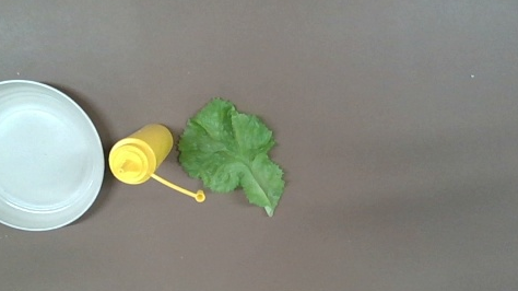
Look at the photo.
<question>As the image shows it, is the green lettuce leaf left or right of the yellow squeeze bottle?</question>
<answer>right</answer>
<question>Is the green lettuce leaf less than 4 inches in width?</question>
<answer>no</answer>
